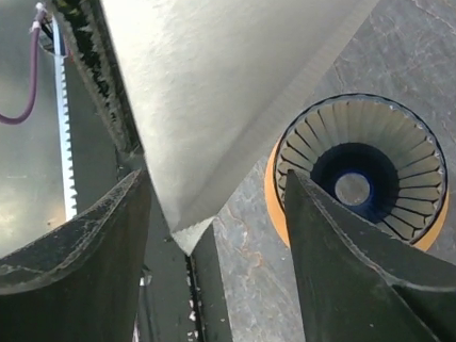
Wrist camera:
Prompt: How far forward along the gripper's pointing direction does the filter at [358, 143] sit relative to the gripper's fingertips, in centimetres?
Response: 11.1 centimeters

Prompt: Determine whether the filter at [358, 143] is positioned to the right of the gripper in the frame. Write 1 for yes and 0 for no.
Response: 1

